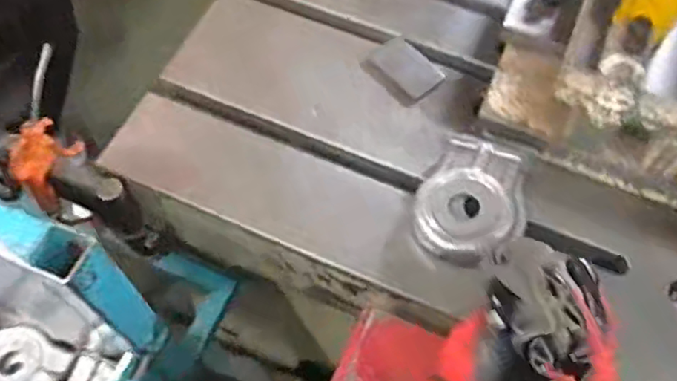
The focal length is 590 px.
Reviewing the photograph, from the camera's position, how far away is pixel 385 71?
0.70m

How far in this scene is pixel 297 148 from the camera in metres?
0.66

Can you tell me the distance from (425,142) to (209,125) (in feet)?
0.80

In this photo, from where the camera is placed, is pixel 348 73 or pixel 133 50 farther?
pixel 133 50

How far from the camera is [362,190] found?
63.7cm

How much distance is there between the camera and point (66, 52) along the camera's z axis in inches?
41.45

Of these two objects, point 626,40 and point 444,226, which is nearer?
point 626,40

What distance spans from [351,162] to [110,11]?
171.5 cm

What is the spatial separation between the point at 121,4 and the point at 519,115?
1.78 m

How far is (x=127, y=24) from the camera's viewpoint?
6.839 feet

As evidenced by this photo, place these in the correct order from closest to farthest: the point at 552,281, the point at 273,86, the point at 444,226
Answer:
the point at 552,281 → the point at 444,226 → the point at 273,86

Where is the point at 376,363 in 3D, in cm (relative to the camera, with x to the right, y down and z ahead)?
(3.5, 15.9, 54.4)

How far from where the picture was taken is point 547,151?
2.136 ft

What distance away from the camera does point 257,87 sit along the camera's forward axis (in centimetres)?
67.4

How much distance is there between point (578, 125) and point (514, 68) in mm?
103

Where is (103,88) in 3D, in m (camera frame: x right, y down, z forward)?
(-0.848, -0.367, 2.146)

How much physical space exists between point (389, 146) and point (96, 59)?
1.74 m

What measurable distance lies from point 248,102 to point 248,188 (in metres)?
0.11

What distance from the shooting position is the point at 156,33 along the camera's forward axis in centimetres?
211.0

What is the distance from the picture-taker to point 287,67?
69.0 cm

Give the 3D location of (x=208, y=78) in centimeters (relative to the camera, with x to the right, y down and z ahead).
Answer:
(-14.7, -12.7, 67.5)

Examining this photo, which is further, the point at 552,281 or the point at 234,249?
the point at 234,249

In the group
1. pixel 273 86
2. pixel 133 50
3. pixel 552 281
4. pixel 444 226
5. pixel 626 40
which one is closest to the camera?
pixel 552 281
